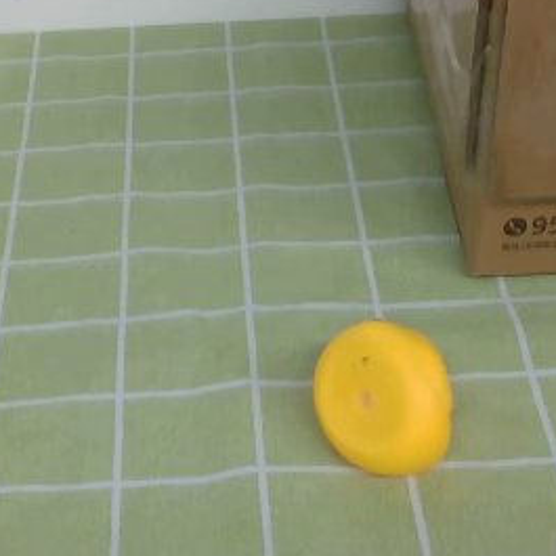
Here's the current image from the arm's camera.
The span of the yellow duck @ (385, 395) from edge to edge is 42 mm.
